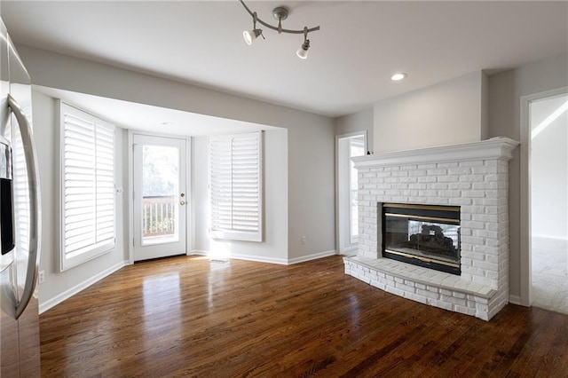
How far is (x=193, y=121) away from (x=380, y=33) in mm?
2594

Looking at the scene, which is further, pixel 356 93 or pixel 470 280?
pixel 356 93

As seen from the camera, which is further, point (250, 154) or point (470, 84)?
point (250, 154)

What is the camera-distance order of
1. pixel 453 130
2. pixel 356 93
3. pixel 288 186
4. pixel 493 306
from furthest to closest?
pixel 288 186 → pixel 356 93 → pixel 453 130 → pixel 493 306

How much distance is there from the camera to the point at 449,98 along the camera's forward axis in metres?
3.10

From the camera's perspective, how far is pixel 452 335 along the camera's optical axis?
2240 millimetres

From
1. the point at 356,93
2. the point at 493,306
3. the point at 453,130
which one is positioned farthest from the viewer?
the point at 356,93

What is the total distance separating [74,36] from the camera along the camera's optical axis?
2242 mm

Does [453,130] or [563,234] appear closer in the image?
[453,130]

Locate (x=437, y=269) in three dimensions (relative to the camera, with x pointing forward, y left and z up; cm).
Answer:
(316, -176, -92)

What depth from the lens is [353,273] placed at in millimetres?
3719

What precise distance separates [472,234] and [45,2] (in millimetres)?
4031

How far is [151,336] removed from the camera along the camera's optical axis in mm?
2236

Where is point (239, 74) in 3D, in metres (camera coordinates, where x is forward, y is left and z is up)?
(3.01, 0.49, 1.26)

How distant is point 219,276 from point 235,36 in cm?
291

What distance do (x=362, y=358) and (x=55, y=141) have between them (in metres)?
3.57

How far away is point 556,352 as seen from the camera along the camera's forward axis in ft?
6.63

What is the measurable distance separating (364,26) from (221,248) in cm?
395

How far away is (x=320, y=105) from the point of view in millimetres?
4195

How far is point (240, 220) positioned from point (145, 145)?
200 centimetres

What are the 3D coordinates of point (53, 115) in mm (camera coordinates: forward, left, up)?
(2877, 2411, 767)

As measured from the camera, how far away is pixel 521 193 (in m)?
2.78

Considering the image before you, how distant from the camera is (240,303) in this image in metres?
2.88
